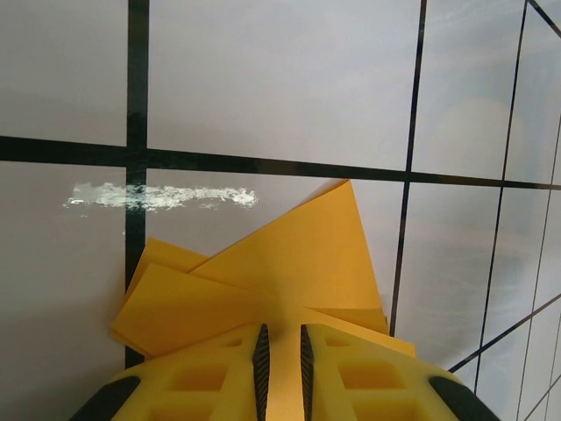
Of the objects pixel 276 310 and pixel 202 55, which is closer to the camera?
pixel 202 55

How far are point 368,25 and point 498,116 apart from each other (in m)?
0.114

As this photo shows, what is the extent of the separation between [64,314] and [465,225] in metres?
0.170

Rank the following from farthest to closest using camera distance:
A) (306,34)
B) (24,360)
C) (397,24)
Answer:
1. (397,24)
2. (306,34)
3. (24,360)

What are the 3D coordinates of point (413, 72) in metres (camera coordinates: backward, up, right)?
(-0.126, 0.051, 0.049)

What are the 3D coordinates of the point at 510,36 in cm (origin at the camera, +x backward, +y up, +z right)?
(-17.7, 9.1, 11.9)

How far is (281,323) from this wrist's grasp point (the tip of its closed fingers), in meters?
0.006

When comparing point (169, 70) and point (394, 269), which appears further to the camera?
point (394, 269)

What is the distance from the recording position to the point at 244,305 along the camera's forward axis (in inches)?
3.53

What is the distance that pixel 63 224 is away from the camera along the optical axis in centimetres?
6.2

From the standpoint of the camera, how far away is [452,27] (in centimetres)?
13.9

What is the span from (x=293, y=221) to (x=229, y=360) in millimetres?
41

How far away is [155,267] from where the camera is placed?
7.4 centimetres

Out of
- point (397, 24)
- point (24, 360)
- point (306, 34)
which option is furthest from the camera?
point (397, 24)

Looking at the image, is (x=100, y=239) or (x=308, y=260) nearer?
(x=100, y=239)

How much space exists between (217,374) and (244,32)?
7.6 cm

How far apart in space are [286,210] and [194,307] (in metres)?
0.035

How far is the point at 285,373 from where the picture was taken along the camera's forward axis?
102 millimetres

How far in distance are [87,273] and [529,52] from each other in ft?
0.799

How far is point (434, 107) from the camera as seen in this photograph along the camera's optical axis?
138 mm

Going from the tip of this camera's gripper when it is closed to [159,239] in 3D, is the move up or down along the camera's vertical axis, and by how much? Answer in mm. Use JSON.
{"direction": "up", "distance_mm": 29}

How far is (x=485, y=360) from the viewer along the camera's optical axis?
21.4 centimetres

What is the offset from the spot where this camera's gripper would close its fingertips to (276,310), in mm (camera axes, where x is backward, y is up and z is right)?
(-3, 7, -2)

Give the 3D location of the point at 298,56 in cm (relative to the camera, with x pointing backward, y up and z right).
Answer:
(-9.1, 4.1, 0.5)

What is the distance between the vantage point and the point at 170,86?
71mm

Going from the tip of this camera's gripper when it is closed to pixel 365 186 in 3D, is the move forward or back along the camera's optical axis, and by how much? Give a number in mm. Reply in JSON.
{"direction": "forward", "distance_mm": 22}

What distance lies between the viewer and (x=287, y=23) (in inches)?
3.46
